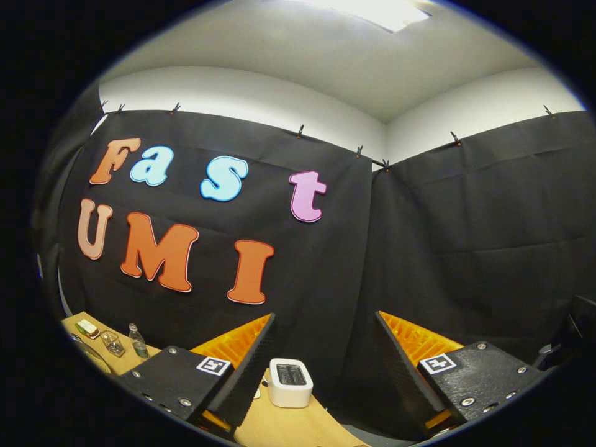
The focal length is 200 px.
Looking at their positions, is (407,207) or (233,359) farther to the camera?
(407,207)

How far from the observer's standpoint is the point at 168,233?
0.731 metres

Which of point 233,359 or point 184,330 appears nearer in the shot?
point 233,359

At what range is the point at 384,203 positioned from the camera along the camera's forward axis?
110.4 centimetres

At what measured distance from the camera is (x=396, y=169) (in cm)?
111.0

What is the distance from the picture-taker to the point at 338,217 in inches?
39.18

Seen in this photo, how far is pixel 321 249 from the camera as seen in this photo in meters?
0.921

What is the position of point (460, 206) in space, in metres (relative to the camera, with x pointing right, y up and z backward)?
(0.678, 0.089, -0.634)

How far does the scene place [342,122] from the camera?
2.106 meters

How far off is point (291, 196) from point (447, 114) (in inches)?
66.74

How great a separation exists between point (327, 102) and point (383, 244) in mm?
2154

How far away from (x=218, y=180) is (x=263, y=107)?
1.524 meters

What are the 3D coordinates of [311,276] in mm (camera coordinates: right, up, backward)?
(57, -274, -876)

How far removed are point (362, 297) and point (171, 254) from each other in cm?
97.1

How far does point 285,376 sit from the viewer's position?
0.447 m

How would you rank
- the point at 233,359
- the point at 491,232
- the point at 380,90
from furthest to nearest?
the point at 380,90, the point at 491,232, the point at 233,359

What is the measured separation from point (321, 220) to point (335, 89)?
212.1 centimetres

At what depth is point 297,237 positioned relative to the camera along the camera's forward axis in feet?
2.951

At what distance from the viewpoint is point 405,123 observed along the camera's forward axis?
5.855ft

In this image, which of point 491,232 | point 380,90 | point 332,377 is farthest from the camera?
point 380,90

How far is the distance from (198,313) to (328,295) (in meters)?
0.611

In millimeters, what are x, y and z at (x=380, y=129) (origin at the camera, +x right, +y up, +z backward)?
(1074, 1467, -2254)

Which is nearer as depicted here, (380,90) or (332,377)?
(332,377)
